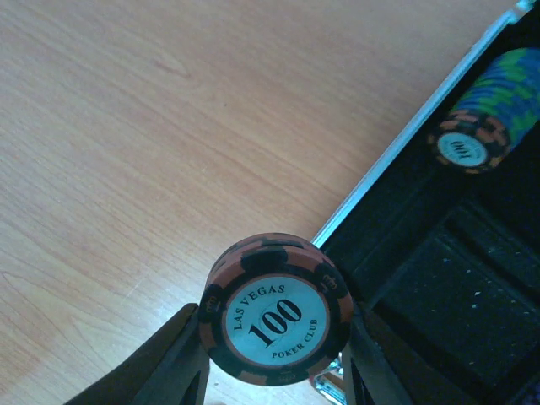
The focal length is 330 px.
(1) Does a 9.2cm opening suffice to grasp the chip seen at (276, 308) across its width?
Solution: yep
(2) From this vantage point, how far off is the chip seen at (276, 308)? Reply in plain English.
Solution: Roughly 8.2cm.
